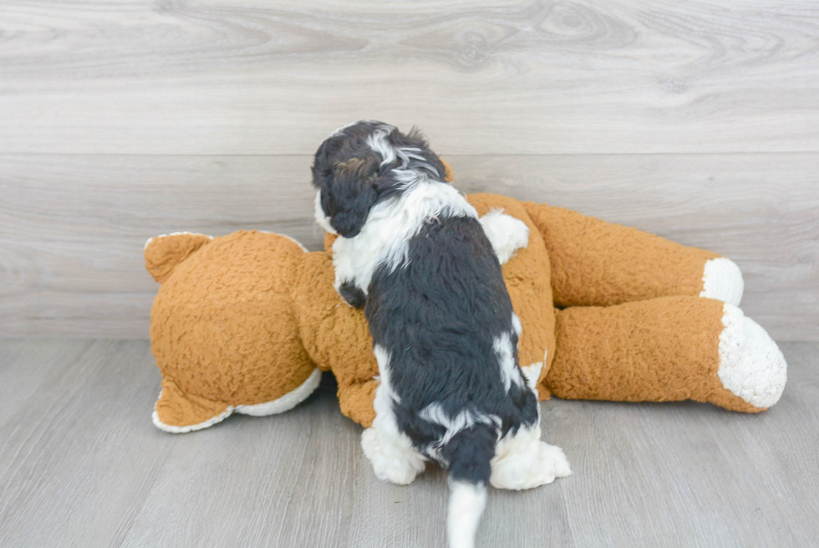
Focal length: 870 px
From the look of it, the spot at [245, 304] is 77.4 cm from the camera.
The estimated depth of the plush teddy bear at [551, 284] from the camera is 82.9 cm.
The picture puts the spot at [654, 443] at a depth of 75.9 cm.
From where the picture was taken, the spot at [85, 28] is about 83.0 cm away.
